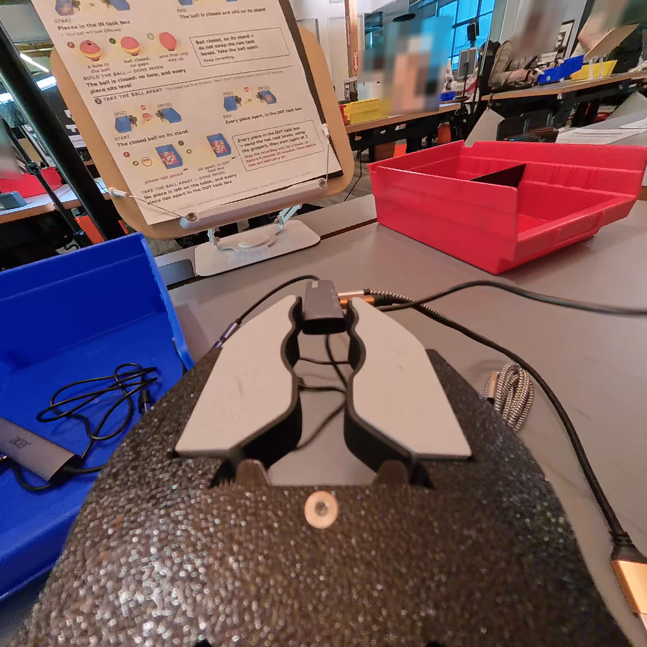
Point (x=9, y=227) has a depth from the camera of 127.9 centimetres.
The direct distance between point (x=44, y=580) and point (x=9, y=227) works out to 182.8 centimetres.
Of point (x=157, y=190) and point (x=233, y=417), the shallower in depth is point (x=233, y=417).
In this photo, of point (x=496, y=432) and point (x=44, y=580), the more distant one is point (x=44, y=580).
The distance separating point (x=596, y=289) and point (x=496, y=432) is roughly 34.0 centimetres.
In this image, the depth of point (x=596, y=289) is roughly 29.0 centimetres.
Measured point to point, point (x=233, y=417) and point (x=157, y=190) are 37.2 centimetres apart.
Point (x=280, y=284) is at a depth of 39.6 centimetres.
